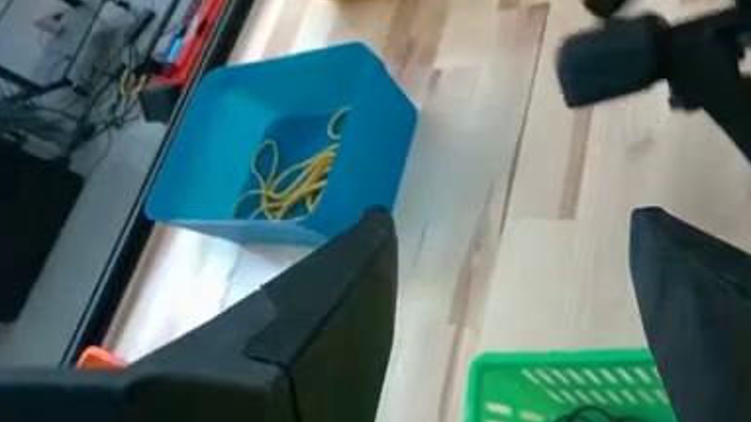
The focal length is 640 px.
> If this photo were rotated 360 degrees, which side would the green basket @ (528,385) be on, right or left?
(A) right
(B) left
A
> To tow the green basket @ (528,385) closer to the centre of the photo, which side of it should the rope be tied to, left or right?
(A) left
(B) right
A
